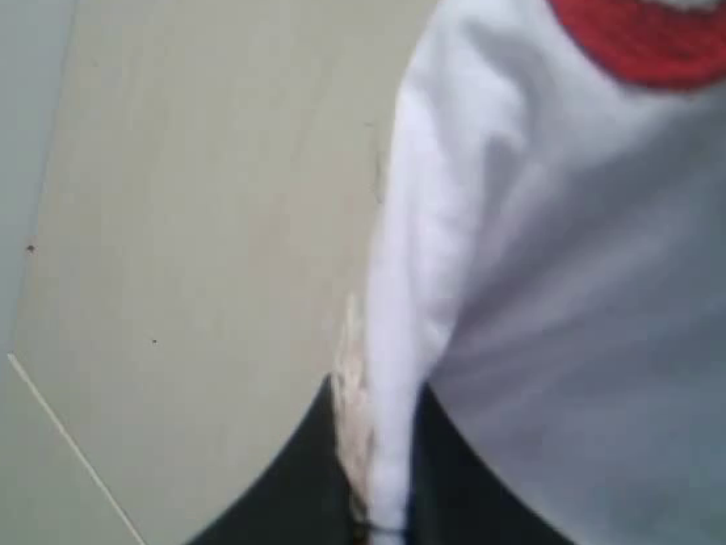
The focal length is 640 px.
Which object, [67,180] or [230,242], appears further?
[67,180]

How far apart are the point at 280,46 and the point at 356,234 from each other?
0.418ft

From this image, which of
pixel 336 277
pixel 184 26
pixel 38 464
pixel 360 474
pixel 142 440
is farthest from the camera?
pixel 38 464

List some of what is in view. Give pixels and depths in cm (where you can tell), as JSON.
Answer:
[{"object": "red logo", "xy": [649, 29]}, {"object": "T-shirt", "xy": [583, 292]}, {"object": "tabletop", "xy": [205, 225], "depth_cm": 44.9}]

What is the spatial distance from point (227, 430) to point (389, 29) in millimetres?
284

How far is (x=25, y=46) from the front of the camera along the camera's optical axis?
0.525 metres

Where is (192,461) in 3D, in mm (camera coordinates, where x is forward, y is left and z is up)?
(482, 124, -138)

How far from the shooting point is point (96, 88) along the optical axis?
0.523 metres

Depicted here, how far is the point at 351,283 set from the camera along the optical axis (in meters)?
0.369

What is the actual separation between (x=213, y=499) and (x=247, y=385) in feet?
0.318

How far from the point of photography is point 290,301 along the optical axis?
15.83 inches

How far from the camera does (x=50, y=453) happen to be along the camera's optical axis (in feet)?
2.054

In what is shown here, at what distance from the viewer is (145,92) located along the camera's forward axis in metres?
0.482

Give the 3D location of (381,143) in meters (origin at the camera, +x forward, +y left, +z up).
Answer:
(0.347, -0.010, 0.070)

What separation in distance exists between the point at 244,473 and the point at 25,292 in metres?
0.330

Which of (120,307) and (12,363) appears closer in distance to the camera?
(120,307)

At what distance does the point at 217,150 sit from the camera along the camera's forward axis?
0.435 metres

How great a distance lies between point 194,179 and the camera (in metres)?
0.452
